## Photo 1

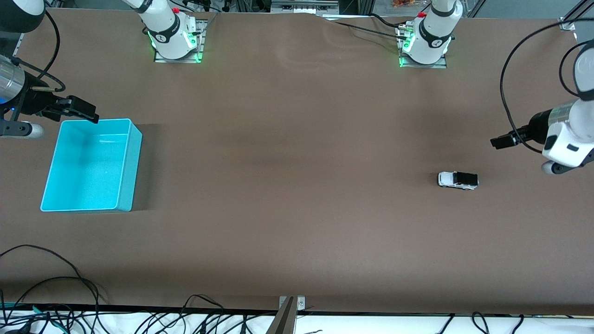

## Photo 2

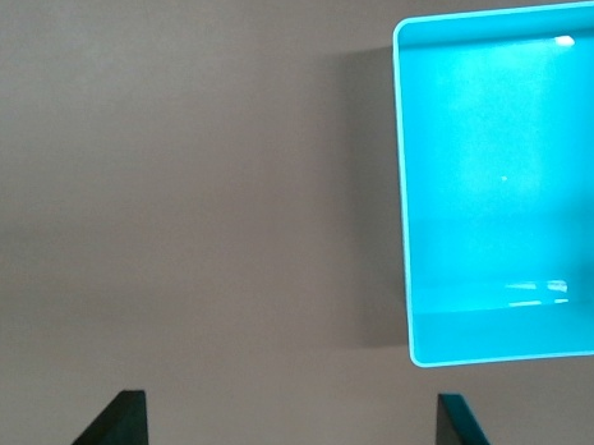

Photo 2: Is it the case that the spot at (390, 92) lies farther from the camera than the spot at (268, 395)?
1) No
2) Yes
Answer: 1)
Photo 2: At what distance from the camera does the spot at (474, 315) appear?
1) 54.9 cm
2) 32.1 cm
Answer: 1)
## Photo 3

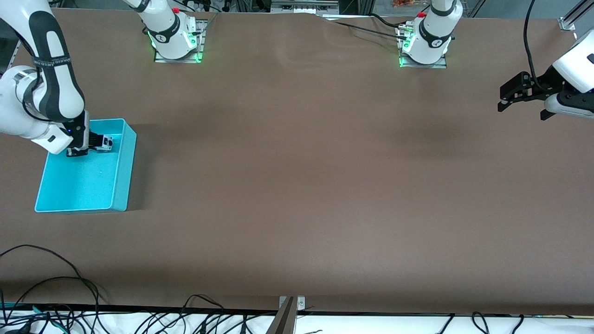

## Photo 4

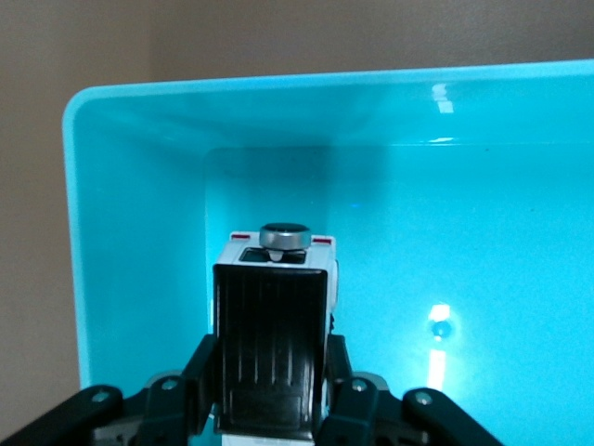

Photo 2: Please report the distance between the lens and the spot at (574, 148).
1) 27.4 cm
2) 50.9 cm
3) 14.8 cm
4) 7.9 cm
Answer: 2)
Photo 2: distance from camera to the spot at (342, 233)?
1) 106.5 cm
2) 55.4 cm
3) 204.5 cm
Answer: 2)
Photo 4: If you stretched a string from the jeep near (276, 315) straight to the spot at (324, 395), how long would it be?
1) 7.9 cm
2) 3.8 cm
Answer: 2)
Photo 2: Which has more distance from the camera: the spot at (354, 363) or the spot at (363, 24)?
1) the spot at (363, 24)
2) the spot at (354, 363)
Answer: 2)
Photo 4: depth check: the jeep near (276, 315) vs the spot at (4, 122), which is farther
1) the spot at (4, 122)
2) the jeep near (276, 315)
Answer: 1)
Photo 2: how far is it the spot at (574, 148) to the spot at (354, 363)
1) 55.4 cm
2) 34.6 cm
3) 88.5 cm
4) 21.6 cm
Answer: 2)
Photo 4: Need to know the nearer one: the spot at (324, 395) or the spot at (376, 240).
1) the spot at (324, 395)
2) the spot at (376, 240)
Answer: 1)
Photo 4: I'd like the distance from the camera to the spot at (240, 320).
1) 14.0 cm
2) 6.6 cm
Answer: 1)
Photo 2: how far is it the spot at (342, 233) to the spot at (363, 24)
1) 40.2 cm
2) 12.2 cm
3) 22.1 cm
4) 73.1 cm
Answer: 3)
